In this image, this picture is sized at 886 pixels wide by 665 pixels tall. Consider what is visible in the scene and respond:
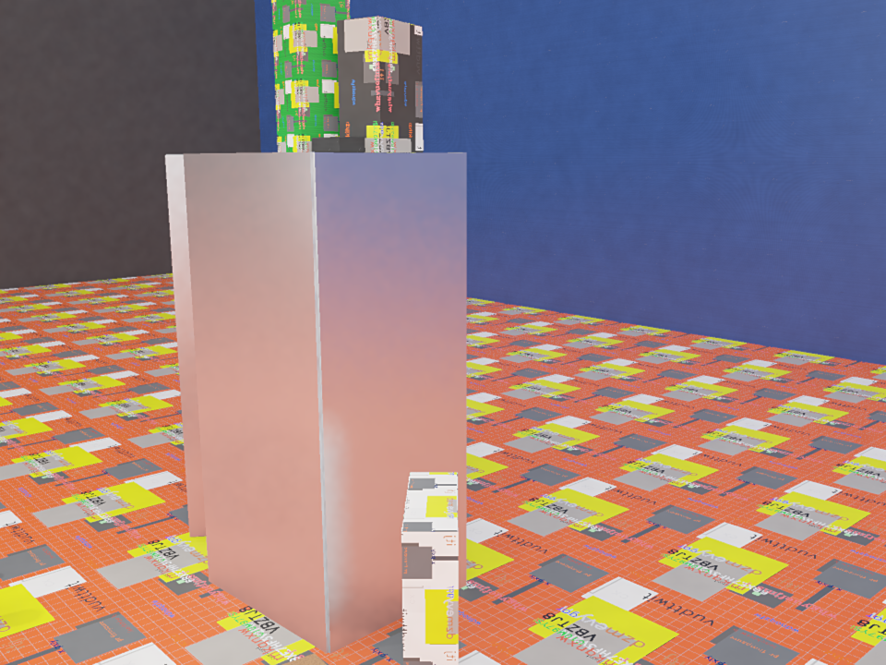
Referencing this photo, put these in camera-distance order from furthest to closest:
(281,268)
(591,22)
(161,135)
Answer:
(161,135)
(591,22)
(281,268)

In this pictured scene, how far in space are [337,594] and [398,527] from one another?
0.11 metres

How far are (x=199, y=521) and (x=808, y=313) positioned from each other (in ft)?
6.52

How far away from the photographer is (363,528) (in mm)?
1071

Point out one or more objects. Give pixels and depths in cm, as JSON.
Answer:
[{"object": "block", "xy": [339, 144], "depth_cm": 101.2}]

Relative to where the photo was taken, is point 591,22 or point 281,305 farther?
point 591,22

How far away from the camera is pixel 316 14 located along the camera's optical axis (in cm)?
105.8

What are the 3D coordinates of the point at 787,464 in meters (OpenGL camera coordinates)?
(0.667, -0.255, -1.707)

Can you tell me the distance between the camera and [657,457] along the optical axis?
1747 millimetres

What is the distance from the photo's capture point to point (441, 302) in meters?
1.12

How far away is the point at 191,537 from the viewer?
4.541ft

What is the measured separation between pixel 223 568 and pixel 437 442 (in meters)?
0.35

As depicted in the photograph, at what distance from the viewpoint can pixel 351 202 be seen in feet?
3.25

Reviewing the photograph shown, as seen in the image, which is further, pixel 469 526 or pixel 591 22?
pixel 591 22

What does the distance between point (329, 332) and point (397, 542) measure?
0.988ft

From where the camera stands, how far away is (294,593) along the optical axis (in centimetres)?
109.1

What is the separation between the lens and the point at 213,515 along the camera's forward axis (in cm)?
120.7

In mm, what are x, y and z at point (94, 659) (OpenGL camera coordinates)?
(-415, -389, -1049)
